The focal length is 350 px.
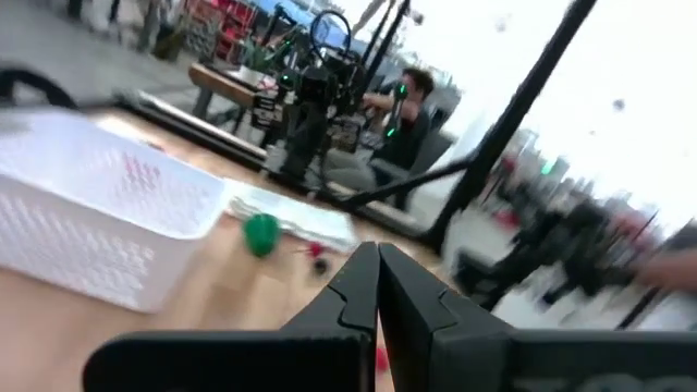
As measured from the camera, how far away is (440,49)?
432.5 centimetres

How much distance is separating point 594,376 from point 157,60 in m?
5.818

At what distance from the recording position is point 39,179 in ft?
1.158

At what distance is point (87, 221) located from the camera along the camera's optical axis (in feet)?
0.806

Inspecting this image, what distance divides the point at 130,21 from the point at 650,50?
561.8 centimetres

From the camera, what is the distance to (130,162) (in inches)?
14.68

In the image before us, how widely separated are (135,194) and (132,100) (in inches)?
16.27

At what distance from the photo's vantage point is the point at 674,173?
3031mm

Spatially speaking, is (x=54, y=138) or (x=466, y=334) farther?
(x=54, y=138)

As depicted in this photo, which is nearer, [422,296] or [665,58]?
[422,296]

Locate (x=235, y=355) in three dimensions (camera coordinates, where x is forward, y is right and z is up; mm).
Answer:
(34, -11, -15)

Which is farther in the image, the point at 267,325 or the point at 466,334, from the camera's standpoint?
the point at 267,325

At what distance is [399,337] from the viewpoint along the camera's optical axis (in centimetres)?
7.9

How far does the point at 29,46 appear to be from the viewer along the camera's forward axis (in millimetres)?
3081

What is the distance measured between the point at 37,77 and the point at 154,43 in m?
4.853

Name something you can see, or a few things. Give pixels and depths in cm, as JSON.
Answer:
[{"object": "tub", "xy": [98, 218], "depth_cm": 24.5}]

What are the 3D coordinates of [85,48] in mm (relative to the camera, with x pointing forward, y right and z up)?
(3848, -2926, 1662)

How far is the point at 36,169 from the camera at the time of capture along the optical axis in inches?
13.58
